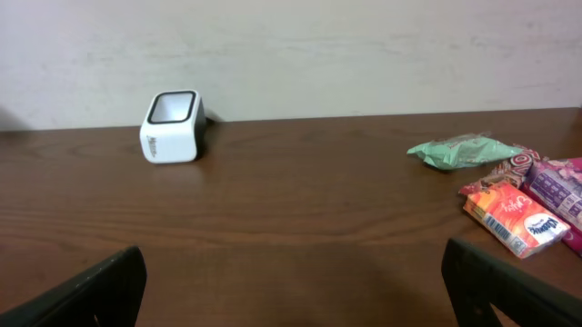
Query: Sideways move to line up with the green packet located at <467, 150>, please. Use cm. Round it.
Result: It's 24 cm right.
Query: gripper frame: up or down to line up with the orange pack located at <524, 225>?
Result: It's down in the gripper's frame.
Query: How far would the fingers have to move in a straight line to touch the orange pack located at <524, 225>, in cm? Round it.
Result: Distance is 31 cm.
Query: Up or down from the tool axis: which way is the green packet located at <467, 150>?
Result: Go down.
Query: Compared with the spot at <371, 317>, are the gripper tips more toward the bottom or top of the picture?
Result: The gripper tips are nearer the top of the picture than the spot at <371, 317>.
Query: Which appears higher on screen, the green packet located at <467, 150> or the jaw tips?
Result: The green packet located at <467, 150> is higher in the image.
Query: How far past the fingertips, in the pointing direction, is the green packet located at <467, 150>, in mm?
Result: Estimated 302 mm.
